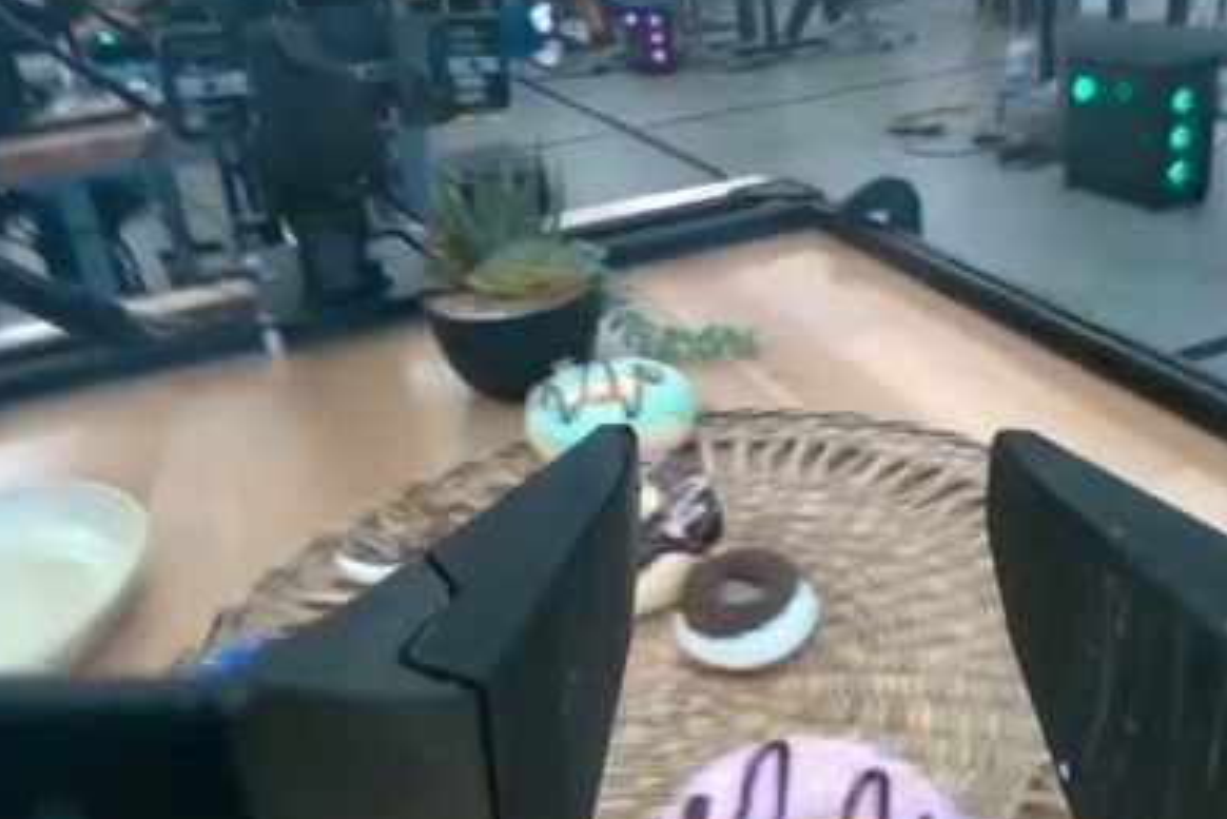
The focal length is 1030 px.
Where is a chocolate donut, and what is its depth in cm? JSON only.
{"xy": [744, 602], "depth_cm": 36.6}
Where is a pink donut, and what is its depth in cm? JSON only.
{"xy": [795, 795], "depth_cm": 27.1}
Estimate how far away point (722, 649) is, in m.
0.349
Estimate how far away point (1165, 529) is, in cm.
7.9
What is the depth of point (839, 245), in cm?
80.0
